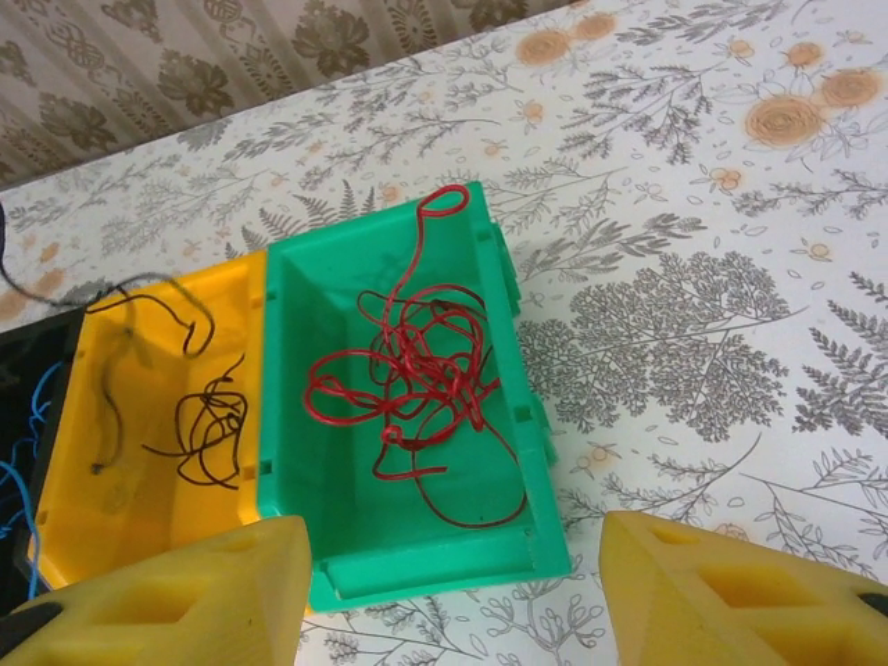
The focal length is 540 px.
Tell me the horizontal and vertical moves to align the end effector with the green bin at (430, 572). Report lengths in centimeters. Round it. -> 1 centimeter to the left, 12 centimeters down
After going 40 centimeters forward, am I still short of the yellow bin at (139, 514)? -> no
What's the distance from my viewpoint to the green bin at (430, 572), in centimeters? Round it. -> 23 centimeters
Which way is the yellow bin at (139, 514) from the gripper, left or right? -> left
